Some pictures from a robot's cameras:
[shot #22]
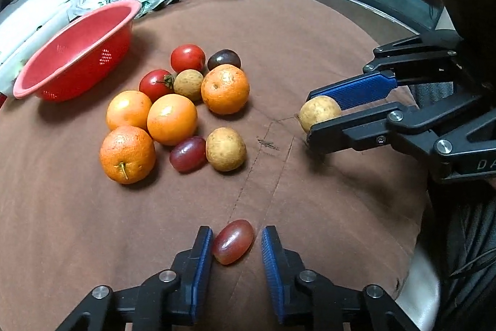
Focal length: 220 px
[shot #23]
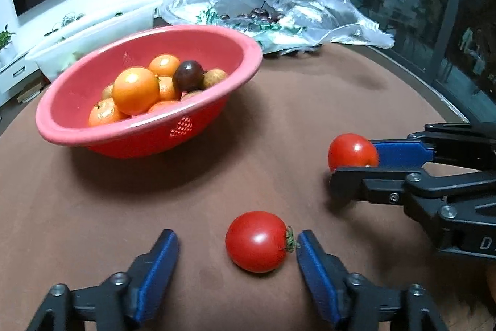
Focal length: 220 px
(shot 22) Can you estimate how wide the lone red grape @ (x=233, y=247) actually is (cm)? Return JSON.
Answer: {"answer_cm": 2.1}
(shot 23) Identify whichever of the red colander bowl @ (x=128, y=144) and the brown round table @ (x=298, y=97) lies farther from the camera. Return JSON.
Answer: {"answer": "brown round table"}
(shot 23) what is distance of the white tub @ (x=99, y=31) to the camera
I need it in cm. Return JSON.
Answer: {"answer_cm": 19.4}
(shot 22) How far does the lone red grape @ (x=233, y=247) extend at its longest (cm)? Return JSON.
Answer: {"answer_cm": 3.1}
